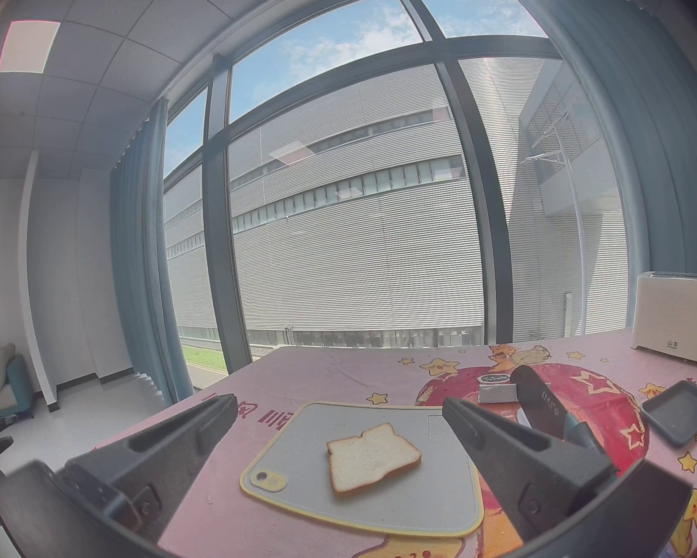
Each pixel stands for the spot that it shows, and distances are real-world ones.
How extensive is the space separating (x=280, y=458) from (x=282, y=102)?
100.8cm

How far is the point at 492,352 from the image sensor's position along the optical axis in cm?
37.1

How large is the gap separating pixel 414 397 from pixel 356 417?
9.0 centimetres

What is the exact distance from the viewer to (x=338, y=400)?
0.304 metres

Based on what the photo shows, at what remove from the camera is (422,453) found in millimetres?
184

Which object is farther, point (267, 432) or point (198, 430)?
point (267, 432)

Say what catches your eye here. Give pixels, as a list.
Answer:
- dark tray [679, 411]
- knife [548, 403]

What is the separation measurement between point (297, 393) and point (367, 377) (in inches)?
4.80

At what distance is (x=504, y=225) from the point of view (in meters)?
0.527

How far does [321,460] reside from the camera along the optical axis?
0.623 feet

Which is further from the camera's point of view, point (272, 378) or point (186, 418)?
point (272, 378)

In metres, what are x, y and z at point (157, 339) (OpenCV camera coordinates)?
(-0.890, 0.272, 0.802)

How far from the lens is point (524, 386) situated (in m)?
0.216

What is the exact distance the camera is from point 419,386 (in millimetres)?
311

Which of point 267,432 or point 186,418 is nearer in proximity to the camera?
point 186,418

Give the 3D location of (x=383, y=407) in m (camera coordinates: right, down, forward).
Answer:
(0.048, 0.175, 0.273)

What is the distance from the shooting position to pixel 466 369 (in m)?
0.335

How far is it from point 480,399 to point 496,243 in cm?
45.1
